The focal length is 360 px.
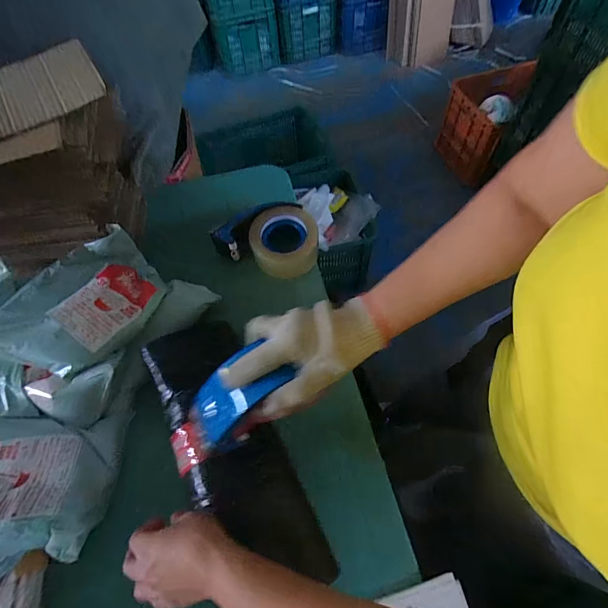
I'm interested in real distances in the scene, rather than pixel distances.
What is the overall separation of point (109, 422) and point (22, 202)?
1.019 ft

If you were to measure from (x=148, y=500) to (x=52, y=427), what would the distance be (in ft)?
0.517

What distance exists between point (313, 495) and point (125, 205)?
0.540 meters

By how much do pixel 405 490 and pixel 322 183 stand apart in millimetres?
985

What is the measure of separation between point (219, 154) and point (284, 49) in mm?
915

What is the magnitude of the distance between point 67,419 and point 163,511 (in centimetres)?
17.7

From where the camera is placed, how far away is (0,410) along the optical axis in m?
0.454

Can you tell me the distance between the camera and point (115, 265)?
1.710 ft

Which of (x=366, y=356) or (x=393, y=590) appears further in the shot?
(x=393, y=590)

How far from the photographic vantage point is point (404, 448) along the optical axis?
0.913m

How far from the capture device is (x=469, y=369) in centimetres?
53.6

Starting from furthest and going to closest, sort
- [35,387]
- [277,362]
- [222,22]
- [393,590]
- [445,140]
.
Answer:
[222,22]
[445,140]
[35,387]
[393,590]
[277,362]

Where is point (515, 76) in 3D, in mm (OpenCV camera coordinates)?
(770, -827, 1307)

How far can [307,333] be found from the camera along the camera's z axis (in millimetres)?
337

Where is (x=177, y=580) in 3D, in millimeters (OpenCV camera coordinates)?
(-106, 231, 300)

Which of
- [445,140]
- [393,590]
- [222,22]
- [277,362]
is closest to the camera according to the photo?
[277,362]

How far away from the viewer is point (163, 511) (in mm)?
491

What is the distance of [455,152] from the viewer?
143.6cm

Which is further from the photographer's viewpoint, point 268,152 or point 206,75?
point 206,75

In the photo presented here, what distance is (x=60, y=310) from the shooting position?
18.45 inches

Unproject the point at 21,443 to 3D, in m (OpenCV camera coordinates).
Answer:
(-0.339, 0.168, 0.432)

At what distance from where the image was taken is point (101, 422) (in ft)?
1.544

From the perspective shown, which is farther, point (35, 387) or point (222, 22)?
point (222, 22)
